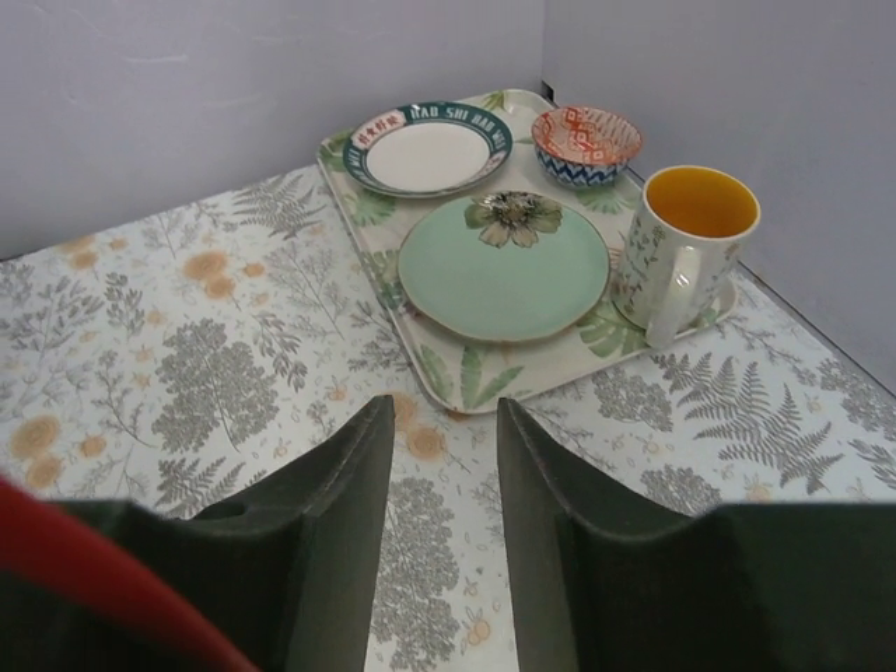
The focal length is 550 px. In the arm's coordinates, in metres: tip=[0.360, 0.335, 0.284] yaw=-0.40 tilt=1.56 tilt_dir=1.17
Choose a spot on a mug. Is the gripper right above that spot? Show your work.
Mug: pixel (695, 217)
Spot straight below the gripper: (463, 631)
Gap right in the image ≈ 0.201 m
Gap up in the image ≈ 0.292 m
Image right, in the arm's axes = (cos(yaw), sin(yaw)) = (cos(-0.40), sin(-0.40)) = (0.921, -0.389)
Image up, in the arm's axes = (-sin(yaw), cos(yaw)) = (0.389, 0.921)
Move = gap right · image right + gap up · image up = 0.201 · (0.921, -0.389) + 0.292 · (0.389, 0.921) = (0.299, 0.191) m
New position = tip + move = (0.360, 0.335) + (0.299, 0.191) = (0.659, 0.526) m
Length of the move = √(0.299² + 0.191²) = 0.355 m
Lined up (within 0.02 m)? 0.355 ≥ 0.02, so no
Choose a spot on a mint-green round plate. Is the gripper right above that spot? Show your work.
Mint-green round plate: pixel (506, 266)
Spot straight below the gripper: (463, 631)
Gap right in the image ≈ 0.047 m
Gap up in the image ≈ 0.316 m
Image right, in the arm's axes = (cos(yaw), sin(yaw)) = (cos(-0.40), sin(-0.40)) = (0.921, -0.389)
Image up, in the arm's axes = (-sin(yaw), cos(yaw)) = (0.389, 0.921)
Move = gap right · image right + gap up · image up = 0.047 · (0.921, -0.389) + 0.316 · (0.389, 0.921) = (0.166, 0.273) m
New position = tip + move = (0.360, 0.335) + (0.166, 0.273) = (0.526, 0.608) m
Length of the move = √(0.166² + 0.273²) = 0.320 m
Lined up (within 0.02 m)? 0.320 ≥ 0.02, so no
